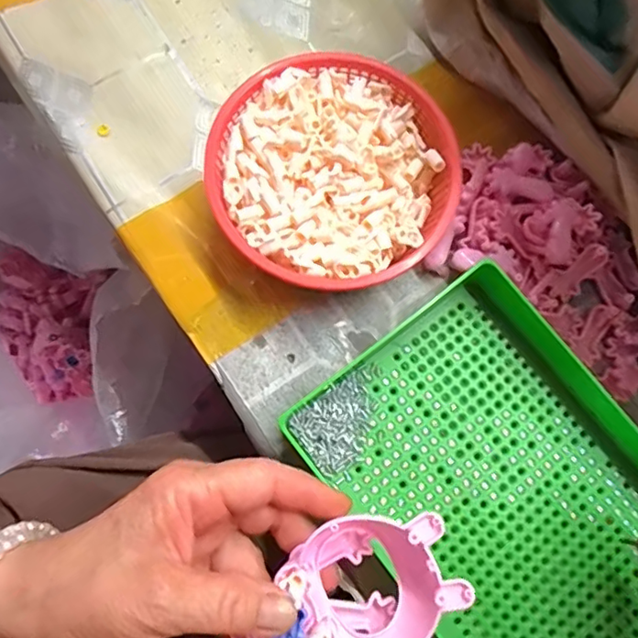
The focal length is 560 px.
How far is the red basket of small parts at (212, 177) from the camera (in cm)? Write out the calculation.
Opposite edges: (202, 174), (461, 174)
Real size ≈ 15.0 cm
Size in the image = 461 - 202 = 259 px
Depth = focal length · real size / size in the image = 560 · 15.0 / 259 = 32.4 cm
